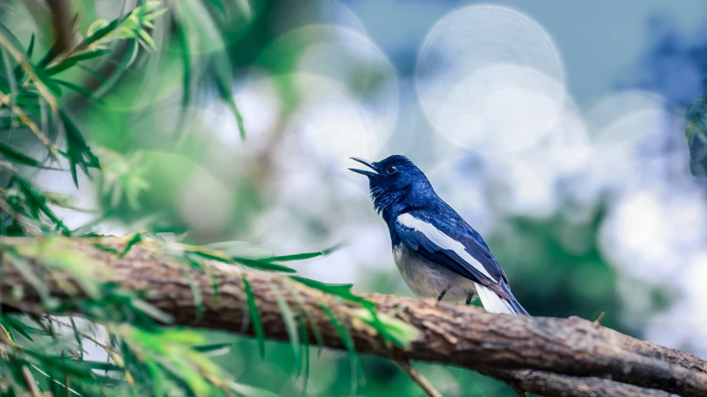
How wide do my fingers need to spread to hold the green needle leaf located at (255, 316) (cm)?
Around 0.6 cm.

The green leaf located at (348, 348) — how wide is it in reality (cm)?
Around 0.5 cm.

